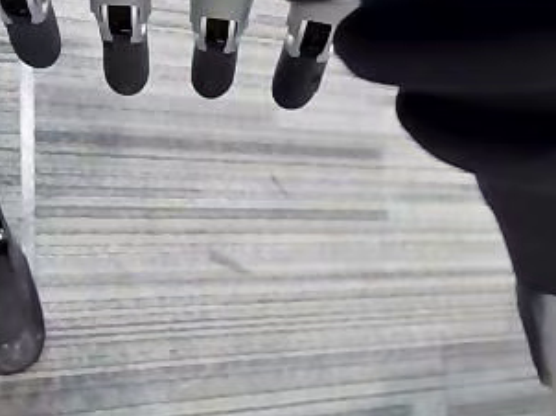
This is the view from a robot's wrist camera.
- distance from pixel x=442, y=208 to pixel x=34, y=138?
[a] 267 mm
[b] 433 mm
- [b] 433 mm
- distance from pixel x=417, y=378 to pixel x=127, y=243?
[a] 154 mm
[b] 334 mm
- [b] 334 mm
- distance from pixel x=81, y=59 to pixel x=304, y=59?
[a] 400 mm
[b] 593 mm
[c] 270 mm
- [a] 400 mm
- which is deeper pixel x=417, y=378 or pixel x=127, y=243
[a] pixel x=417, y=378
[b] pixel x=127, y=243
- [a] pixel x=417, y=378
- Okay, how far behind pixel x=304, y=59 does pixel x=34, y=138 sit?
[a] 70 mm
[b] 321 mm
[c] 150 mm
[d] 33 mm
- [b] 321 mm
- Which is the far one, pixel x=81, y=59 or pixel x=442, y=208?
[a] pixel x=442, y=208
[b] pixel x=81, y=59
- [a] pixel x=442, y=208
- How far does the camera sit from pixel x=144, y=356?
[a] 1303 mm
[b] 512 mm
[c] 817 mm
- [b] 512 mm
